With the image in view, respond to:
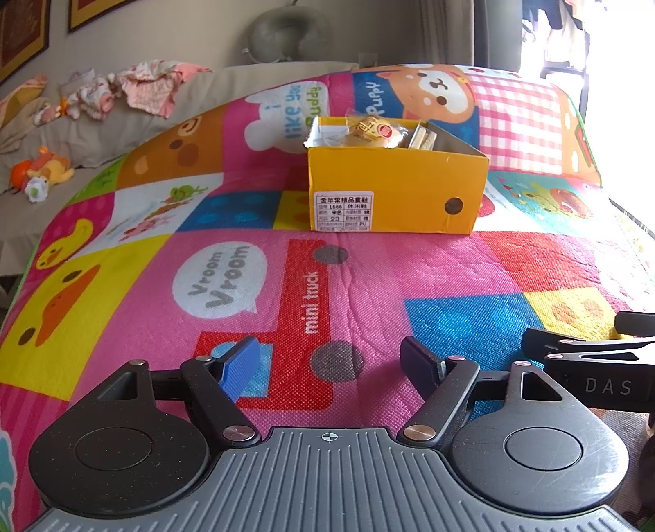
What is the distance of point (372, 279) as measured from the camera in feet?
0.71

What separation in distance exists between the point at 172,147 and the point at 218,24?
0.98 m

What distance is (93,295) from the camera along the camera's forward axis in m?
0.19

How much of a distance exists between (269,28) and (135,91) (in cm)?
56.9

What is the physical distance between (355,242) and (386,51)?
1.16m

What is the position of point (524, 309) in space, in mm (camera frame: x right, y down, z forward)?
(142, 27, 188)

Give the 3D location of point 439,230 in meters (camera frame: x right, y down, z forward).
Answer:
(0.103, -0.037, 0.266)

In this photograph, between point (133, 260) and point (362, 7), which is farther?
point (362, 7)

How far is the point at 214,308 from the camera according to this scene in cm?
18.6

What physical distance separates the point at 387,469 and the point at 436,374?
58 mm

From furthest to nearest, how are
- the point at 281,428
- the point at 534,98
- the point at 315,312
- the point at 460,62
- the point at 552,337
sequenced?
the point at 460,62 > the point at 534,98 > the point at 315,312 > the point at 552,337 > the point at 281,428

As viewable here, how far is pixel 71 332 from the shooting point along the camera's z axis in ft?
0.52

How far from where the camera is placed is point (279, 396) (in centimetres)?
13.9

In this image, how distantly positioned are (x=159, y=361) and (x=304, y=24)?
1.23 m

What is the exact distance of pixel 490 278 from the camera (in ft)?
0.71

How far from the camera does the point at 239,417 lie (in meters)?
0.07

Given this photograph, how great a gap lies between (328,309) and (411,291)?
0.197 ft

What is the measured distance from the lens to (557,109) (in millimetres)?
392

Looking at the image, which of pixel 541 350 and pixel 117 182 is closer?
pixel 541 350

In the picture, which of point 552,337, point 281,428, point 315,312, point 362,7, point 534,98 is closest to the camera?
point 281,428

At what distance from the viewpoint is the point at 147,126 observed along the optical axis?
0.94 m

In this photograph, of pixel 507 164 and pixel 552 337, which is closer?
pixel 552 337

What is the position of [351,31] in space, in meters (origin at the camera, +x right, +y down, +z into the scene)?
(0.098, -0.956, 0.952)
